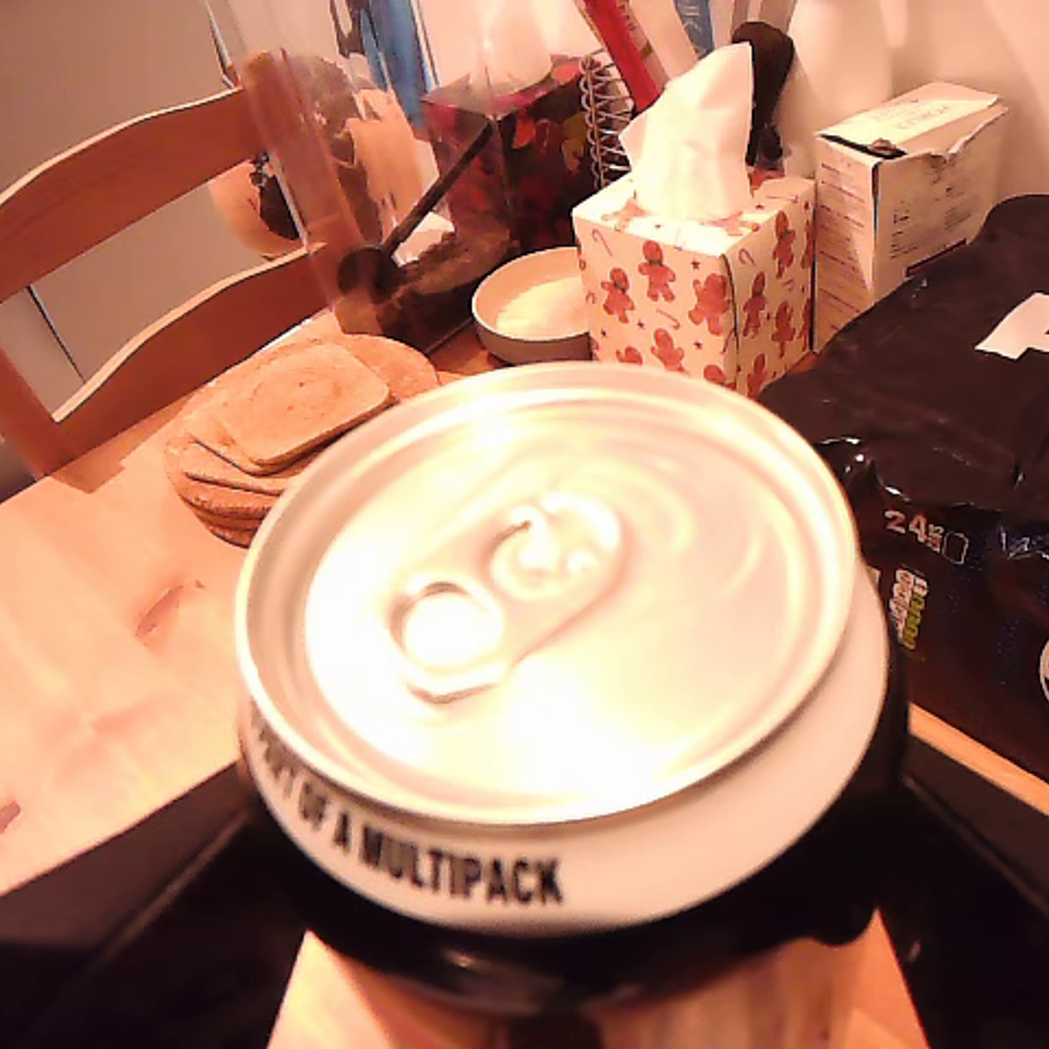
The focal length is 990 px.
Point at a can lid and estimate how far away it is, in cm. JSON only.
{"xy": [556, 588], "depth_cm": 8.1}
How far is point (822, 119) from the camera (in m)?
0.582
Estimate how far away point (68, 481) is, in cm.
69.2
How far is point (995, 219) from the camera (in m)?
0.533
